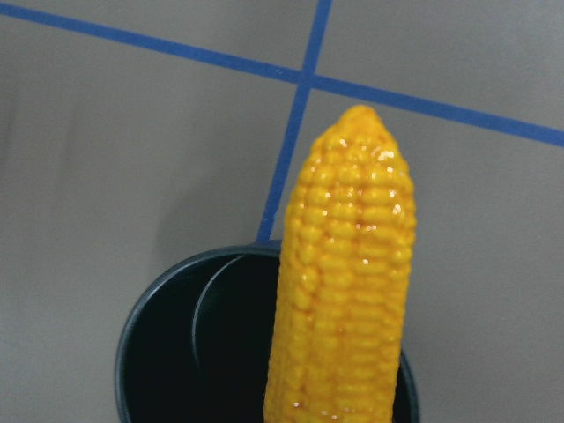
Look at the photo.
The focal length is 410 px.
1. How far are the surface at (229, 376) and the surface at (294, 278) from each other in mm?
231
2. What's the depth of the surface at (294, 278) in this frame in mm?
118
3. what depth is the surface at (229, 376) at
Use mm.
316
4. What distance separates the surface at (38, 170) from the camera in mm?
349
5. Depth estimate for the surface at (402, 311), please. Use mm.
118
